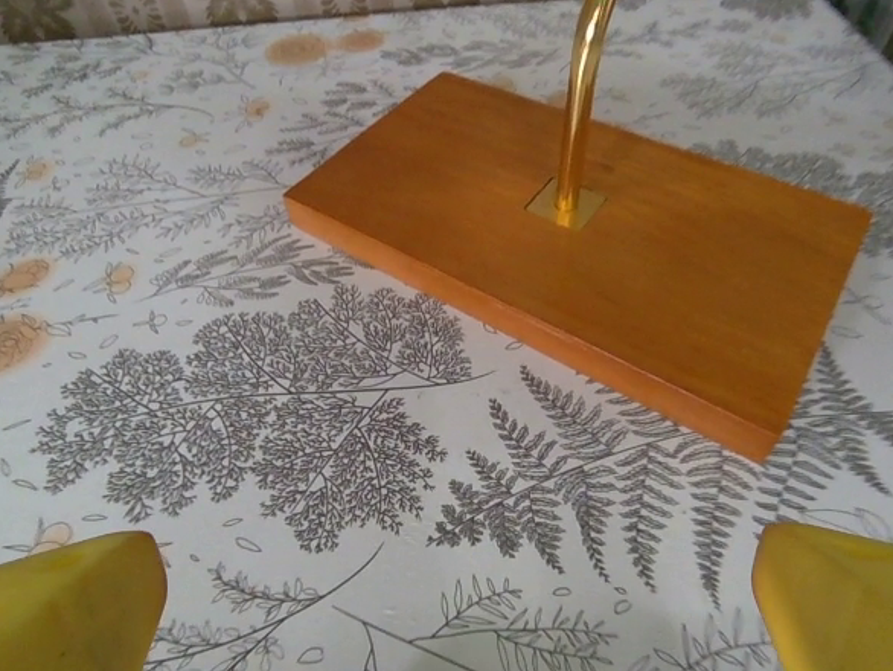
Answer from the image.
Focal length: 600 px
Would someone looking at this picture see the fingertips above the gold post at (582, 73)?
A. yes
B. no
B
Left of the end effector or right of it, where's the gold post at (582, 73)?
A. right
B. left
A
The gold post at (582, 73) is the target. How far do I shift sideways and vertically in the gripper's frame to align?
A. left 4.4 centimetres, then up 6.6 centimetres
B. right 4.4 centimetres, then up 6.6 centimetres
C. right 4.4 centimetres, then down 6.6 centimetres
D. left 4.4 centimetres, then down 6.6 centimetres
B
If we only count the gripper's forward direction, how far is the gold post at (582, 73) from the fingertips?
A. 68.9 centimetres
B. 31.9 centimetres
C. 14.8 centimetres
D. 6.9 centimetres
C
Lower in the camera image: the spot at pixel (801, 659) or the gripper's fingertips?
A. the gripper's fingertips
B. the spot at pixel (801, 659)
B
